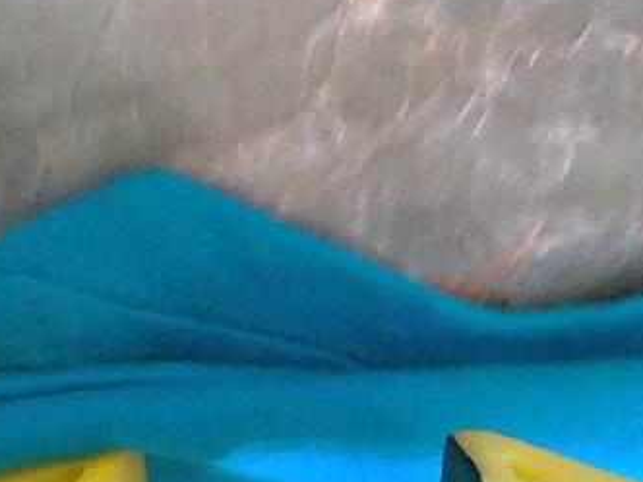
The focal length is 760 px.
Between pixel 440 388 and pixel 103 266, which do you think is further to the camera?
pixel 440 388

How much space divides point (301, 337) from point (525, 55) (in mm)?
55

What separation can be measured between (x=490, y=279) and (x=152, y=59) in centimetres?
7.5

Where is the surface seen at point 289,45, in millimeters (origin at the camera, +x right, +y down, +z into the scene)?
(-4, -25, 95)

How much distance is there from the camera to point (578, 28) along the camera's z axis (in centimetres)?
12.2

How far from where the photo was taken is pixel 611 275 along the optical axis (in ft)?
0.51

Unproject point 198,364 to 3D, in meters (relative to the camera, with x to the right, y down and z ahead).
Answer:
(-0.016, 0.016, 0.100)

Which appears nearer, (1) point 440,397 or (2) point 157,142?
(2) point 157,142

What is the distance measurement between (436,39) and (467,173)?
0.02 metres

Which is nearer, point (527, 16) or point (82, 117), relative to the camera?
point (82, 117)

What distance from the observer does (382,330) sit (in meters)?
0.12

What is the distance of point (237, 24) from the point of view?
0.09 meters

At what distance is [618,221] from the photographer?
0.15 meters

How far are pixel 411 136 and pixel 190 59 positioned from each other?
38 millimetres

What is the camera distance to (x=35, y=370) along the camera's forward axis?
8.8cm

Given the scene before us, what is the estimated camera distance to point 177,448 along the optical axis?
0.09 metres

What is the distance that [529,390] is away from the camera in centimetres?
12.8

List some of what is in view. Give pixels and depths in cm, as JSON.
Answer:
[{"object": "teal cloth", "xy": [305, 345], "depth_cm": 11.1}]
